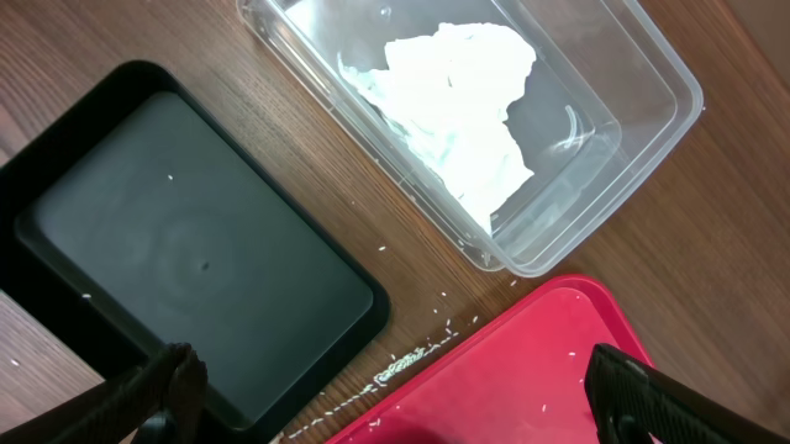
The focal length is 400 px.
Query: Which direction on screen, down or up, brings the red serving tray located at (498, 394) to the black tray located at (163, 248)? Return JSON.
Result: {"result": "up"}
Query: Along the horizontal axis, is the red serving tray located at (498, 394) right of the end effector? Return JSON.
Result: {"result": true}
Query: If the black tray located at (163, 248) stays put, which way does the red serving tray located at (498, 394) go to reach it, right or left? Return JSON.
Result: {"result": "left"}
